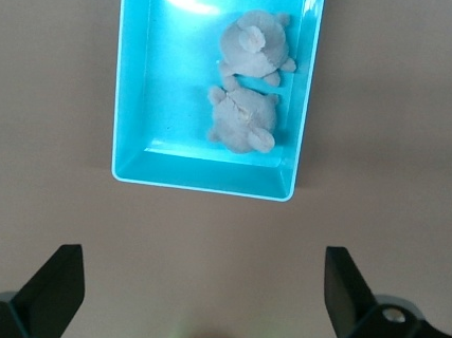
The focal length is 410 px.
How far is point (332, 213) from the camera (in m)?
0.65
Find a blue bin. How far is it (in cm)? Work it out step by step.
Pixel: (134, 59)
Opposite edges: (118, 53), (311, 74)
Size in the image = √((311 - 118)² + (74 - 53)²) = 194 px
Real size ≈ 24.5 cm
Distance from the camera = focal length · real size / size in the image = 410 · 24.5 / 194 = 51.8 cm
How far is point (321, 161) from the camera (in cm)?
63.3
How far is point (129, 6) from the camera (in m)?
0.52
